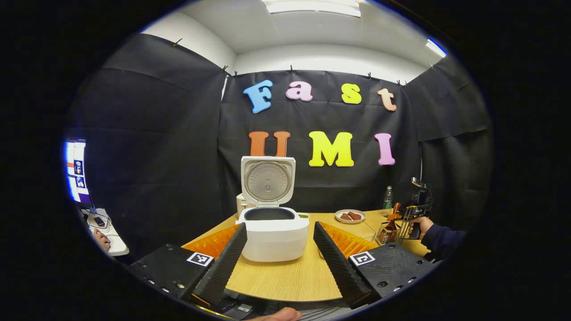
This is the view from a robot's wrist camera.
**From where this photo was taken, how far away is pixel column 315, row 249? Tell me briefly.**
It's 423 millimeters away.

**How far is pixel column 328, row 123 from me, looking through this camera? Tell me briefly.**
The depth is 993 millimeters.

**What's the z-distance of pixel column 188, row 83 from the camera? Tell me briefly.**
659 millimeters or so.

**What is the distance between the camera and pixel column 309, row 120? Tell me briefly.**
I'd say 1008 millimeters.

